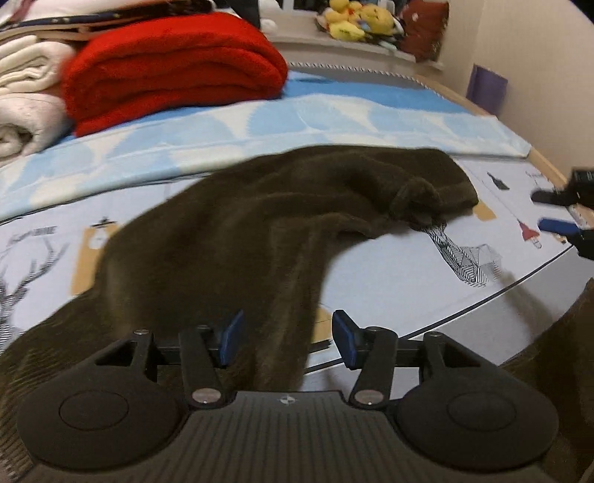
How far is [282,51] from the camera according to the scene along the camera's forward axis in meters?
0.94

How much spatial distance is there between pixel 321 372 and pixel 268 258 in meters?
0.12

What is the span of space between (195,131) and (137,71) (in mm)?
224

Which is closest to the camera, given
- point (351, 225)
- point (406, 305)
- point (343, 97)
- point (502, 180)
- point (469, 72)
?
point (406, 305)

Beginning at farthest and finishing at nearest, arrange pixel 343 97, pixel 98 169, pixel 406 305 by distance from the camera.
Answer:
pixel 343 97, pixel 98 169, pixel 406 305

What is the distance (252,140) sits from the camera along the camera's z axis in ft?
1.56

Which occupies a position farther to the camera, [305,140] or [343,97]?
[343,97]

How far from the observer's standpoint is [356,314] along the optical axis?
0.26 metres

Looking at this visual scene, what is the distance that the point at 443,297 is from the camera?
277mm

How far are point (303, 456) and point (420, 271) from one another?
301 millimetres

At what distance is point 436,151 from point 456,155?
260 millimetres

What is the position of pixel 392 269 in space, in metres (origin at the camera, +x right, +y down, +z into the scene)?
(0.117, 0.024, 0.301)

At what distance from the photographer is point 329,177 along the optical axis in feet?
1.11

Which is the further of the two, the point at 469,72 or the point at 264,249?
the point at 469,72

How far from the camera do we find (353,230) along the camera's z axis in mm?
326

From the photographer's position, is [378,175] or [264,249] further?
[378,175]

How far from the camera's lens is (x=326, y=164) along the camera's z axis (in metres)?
0.34

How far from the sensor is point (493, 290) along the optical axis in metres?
0.28

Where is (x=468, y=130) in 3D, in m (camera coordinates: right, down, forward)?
(0.560, -0.371, 0.678)

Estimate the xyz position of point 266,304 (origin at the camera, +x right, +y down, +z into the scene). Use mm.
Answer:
(-21, 50, 243)

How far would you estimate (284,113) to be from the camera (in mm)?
563

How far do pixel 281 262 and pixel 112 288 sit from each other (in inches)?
6.73

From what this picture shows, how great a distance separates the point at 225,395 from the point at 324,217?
0.27 metres
